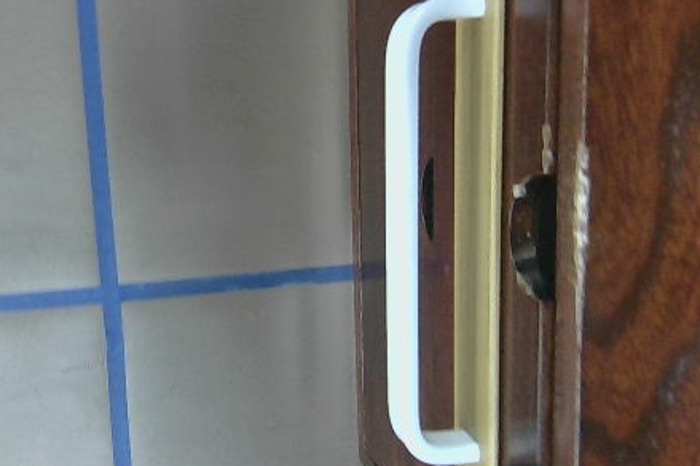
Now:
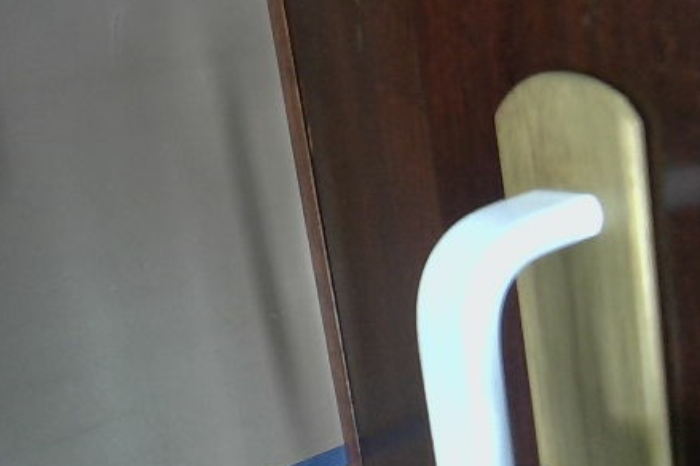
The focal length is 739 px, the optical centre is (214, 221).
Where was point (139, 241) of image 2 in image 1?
[231, 85]
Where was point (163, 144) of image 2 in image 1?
[257, 23]
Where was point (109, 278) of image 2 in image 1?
[207, 105]
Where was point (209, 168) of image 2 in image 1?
[286, 45]
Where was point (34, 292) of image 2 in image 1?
[159, 103]
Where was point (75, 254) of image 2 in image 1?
[188, 84]
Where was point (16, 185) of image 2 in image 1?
[160, 32]
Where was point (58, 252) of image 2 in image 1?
[178, 80]
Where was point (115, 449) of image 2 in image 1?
[192, 219]
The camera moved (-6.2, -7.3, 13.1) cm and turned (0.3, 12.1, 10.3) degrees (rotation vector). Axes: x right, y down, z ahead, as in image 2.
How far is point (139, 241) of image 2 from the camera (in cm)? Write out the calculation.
Same point in image 1: (231, 85)
Lens distortion: small
With the camera's turn undone = (231, 85) rotated by (-0.3, -12.1, -10.3) degrees = (49, 100)
Shift in y = 100 - 241 = -141 px
Pixels from centre = 100 - 221 = -121 px
Depth = (focal length · move down - pixels from centre · move ahead) / shift = (739 · (-7.3) - (-121) · 13.1) / (-141) = (-5394.7 - (-1585.1)) / (-141) = -3809.6 / (-141) = 27.0 cm
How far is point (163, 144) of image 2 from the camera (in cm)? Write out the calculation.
Same point in image 1: (257, 23)
Lens distortion: small
With the camera's turn undone = (257, 23) rotated by (-0.3, -12.1, -10.3) degrees = (64, 34)
Shift in y = 34 - 144 = -110 px
Pixels from centre = 34 - 221 = -187 px
Depth = (focal length · move down - pixels from centre · move ahead) / shift = (739 · (-7.3) - (-187) · 13.1) / (-110) = (-5394.7 - (-2449.7)) / (-110) = -2945 / (-110) = 26.8 cm
